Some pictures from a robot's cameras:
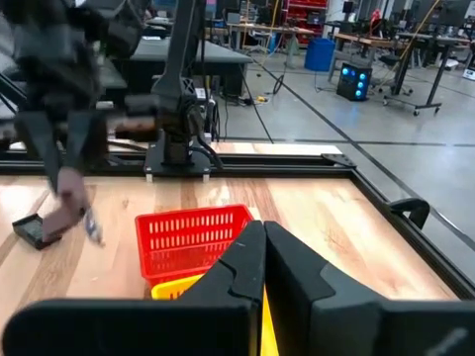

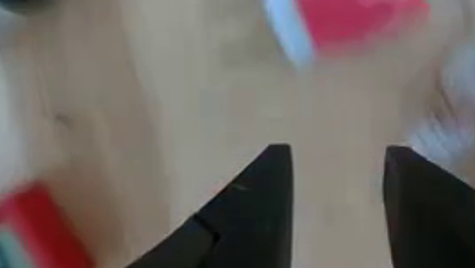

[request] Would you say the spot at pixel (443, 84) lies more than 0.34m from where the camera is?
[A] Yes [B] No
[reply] B
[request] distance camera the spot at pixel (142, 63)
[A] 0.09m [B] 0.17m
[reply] B
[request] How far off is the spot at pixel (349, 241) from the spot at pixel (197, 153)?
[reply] 0.05m
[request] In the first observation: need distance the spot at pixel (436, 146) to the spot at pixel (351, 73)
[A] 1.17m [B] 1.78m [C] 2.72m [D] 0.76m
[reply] B
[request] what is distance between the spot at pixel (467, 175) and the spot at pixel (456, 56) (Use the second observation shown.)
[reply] 0.03m
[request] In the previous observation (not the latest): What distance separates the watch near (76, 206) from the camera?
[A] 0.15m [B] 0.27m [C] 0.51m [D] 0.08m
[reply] B
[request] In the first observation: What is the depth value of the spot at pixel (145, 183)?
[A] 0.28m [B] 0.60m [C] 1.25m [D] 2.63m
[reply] B
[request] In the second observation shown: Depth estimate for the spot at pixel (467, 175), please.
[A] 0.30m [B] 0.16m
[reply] B
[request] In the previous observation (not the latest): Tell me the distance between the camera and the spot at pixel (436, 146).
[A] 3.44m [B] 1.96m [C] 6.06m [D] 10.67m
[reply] A
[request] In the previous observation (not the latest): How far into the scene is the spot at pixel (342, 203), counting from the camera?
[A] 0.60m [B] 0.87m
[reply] A
